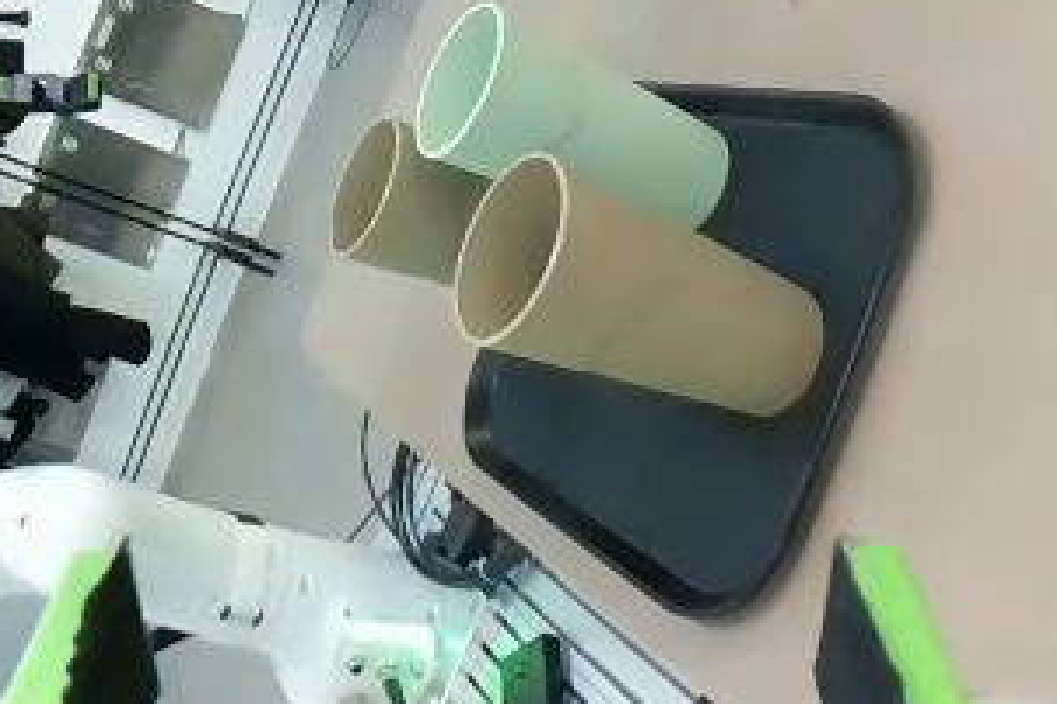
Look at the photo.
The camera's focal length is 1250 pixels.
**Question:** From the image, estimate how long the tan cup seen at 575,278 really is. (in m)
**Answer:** 0.171 meters

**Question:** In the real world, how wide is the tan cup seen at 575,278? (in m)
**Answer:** 0.069 meters

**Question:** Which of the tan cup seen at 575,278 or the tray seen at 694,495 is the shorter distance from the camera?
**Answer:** the tan cup

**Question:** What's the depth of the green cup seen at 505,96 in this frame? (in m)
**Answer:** 0.612 meters

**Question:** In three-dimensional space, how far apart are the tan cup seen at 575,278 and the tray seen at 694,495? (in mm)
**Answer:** 180 millimeters

